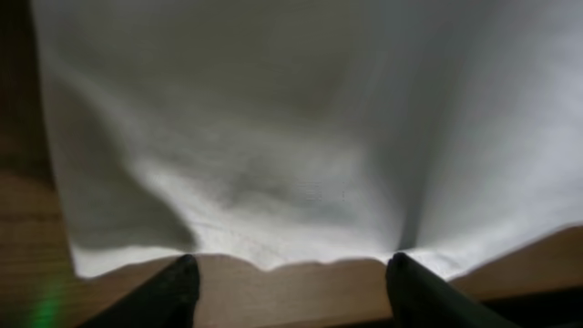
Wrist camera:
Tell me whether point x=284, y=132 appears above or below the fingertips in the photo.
above

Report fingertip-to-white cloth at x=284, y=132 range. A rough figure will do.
5 centimetres

